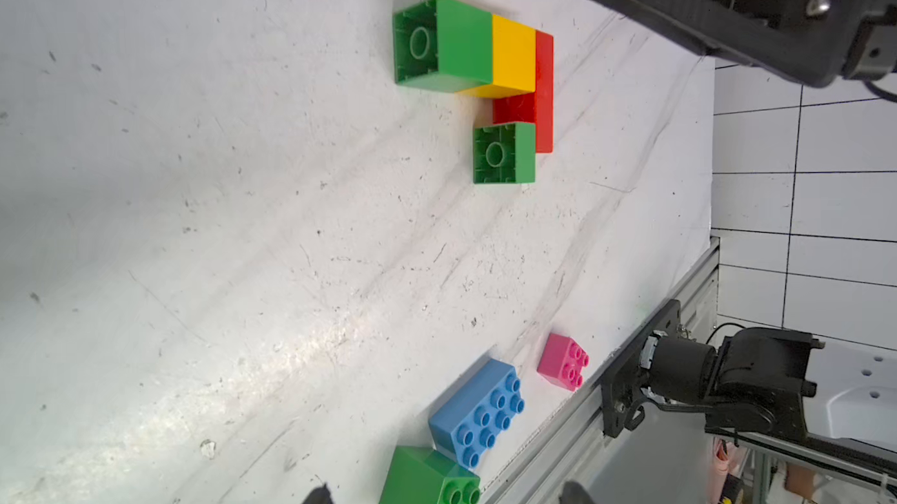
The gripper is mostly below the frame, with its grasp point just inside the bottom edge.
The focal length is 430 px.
[request] What would it take, sideways and vertically, for the arm to point at the yellow cube near (513, 35)?
A: 4.4 cm to the left; 8.2 cm up
B: 4.4 cm to the left; 8.2 cm down
C: 4.4 cm to the right; 8.2 cm down
D: 4.4 cm to the right; 8.2 cm up
[reply] D
[request] Which horizontal and vertical shift centers the end effector on the green base cube near (504, 145)?
A: 4.3 cm to the right; 2.9 cm down
B: 4.3 cm to the left; 2.9 cm up
C: 4.3 cm to the right; 2.9 cm up
D: 4.3 cm to the left; 2.9 cm down
[reply] C
[request] After a 30 cm push forward along its pointing axis, is the end effector still shy of the yellow cube near (513, 35)?
A: No
B: Yes
[reply] A
[request] The blue brick within 9 cm of the fingers' ends?
A: No
B: Yes
[reply] A
[request] How far ahead of the fingertips, in the direction they point, is the green base cube near (504, 145)?
A: 18.6 cm
B: 3.9 cm
C: 40.4 cm
D: 8.5 cm
[reply] A
